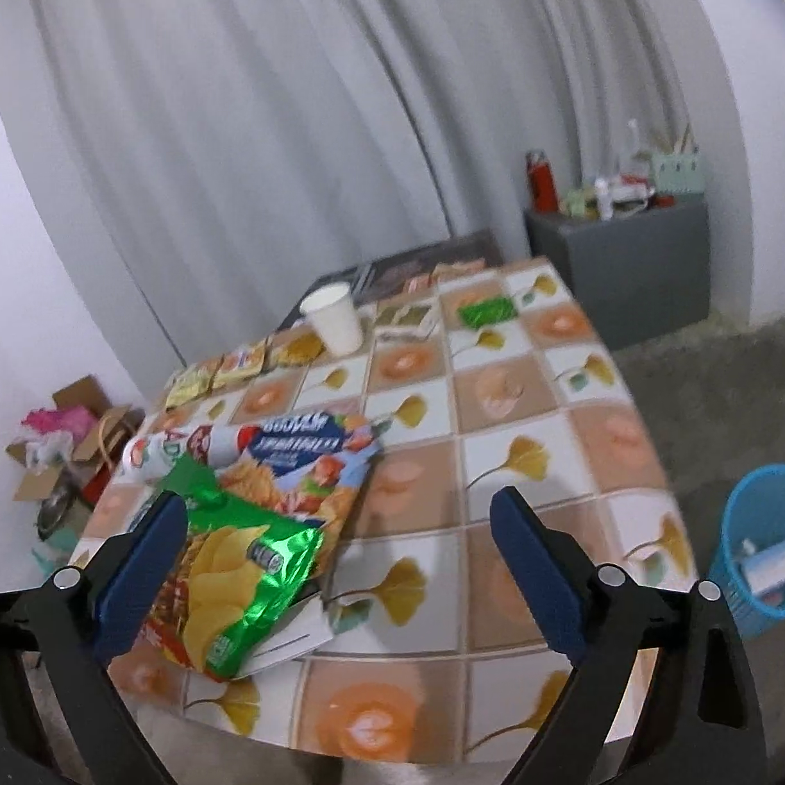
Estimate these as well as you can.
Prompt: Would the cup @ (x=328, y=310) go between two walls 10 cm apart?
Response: yes

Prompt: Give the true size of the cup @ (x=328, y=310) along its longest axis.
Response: 10.3 cm

